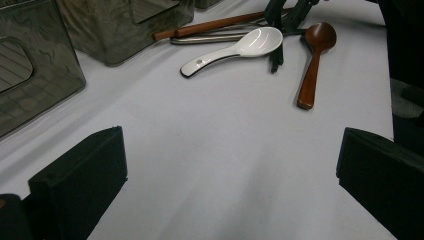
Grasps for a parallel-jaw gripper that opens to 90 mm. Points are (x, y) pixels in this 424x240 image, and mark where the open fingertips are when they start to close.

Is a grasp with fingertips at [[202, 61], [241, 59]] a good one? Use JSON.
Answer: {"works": false, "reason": "too_narrow"}

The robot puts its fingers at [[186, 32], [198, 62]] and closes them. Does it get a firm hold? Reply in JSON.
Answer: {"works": false, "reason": "finger_hits_object"}

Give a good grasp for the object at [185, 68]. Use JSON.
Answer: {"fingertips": [[219, 46], [252, 68]]}

